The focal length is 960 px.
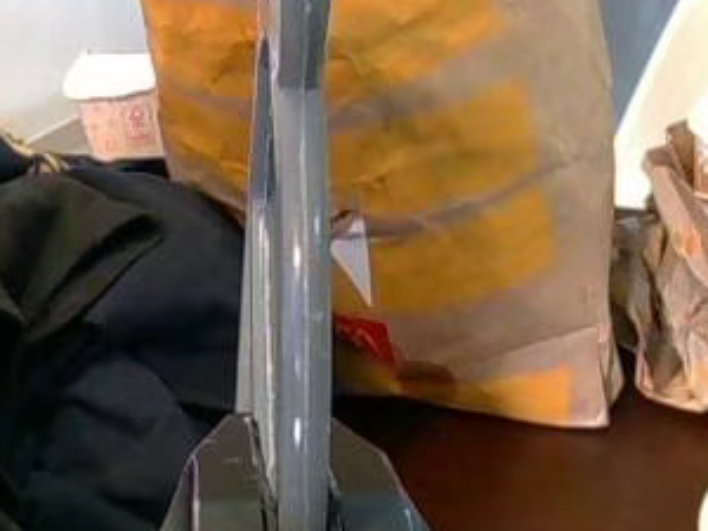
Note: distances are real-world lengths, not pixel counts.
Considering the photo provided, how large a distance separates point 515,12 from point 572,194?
0.259ft

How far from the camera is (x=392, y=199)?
0.372 metres

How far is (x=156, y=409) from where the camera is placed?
0.307 m

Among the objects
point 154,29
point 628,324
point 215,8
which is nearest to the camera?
point 215,8

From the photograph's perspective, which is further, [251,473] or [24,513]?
[24,513]

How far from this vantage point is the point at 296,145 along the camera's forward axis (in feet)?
0.250

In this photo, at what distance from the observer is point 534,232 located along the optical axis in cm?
39.8

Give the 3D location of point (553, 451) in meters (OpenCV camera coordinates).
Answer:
(0.088, 0.084, 0.439)

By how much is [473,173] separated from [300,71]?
0.989 feet

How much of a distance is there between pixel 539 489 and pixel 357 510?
35.4cm

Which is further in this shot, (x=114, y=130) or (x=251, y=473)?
(x=114, y=130)

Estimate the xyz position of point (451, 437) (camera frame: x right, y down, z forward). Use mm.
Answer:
(44, 79, 447)

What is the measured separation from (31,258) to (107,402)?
2.56 inches

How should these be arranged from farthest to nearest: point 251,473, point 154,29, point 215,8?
1. point 154,29
2. point 215,8
3. point 251,473

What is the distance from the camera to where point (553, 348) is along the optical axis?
1.406ft

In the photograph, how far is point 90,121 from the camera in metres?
0.624

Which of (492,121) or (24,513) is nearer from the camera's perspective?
(24,513)

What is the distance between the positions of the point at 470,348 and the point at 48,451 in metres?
0.197

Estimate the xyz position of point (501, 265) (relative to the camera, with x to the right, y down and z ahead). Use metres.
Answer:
(0.058, 0.000, 0.398)

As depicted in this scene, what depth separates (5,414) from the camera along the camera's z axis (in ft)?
0.950

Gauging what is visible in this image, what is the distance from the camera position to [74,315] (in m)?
0.312

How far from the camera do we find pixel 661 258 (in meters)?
0.454

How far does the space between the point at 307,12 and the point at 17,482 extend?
0.786 ft
